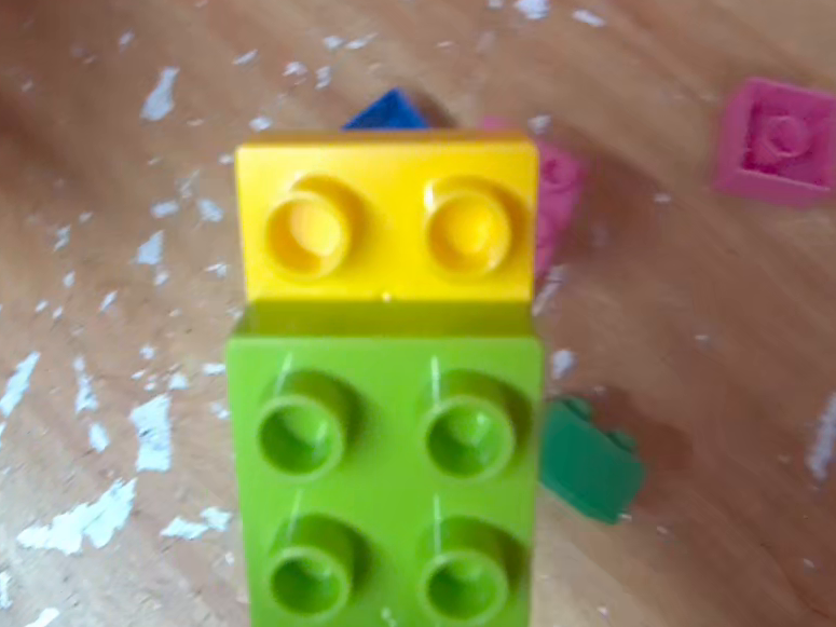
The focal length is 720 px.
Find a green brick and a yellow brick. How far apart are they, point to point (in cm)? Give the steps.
Green brick: at (383, 399), depth ~ 7.6 cm
Yellow brick: at (375, 215), depth ~ 7.9 cm
Gap in the image plane ~ 1.8 cm
Depth gap = 7.9 - 7.6 = 0.3 cm
Distance = sqrt(gap in the image plane**2 + depth gap**2) = sqrt(1.8**2 + 0.3**2) = 1.8 cm
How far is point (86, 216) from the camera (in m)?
0.254
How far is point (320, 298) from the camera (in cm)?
8.1
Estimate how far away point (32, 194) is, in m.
0.255
